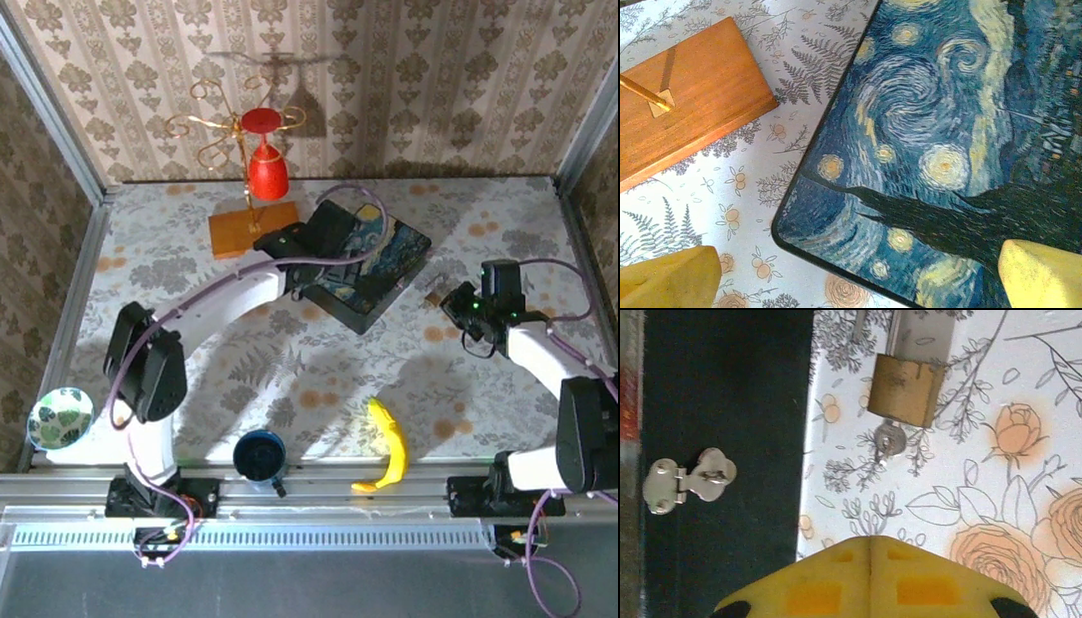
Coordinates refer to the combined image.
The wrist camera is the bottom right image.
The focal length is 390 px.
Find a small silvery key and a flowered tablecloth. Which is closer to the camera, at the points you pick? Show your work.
Small silvery key: pixel (888, 440), depth ≈ 17.8 cm
Flowered tablecloth: pixel (1081, 368), depth ≈ 12.7 cm
Compare the depths: 12.7 < 17.8
Answer: flowered tablecloth
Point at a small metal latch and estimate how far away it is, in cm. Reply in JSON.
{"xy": [690, 477], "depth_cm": 15.2}
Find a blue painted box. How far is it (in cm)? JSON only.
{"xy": [732, 368], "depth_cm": 16.4}
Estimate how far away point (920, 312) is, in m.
0.16
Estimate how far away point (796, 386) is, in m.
0.20
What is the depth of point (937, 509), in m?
0.16
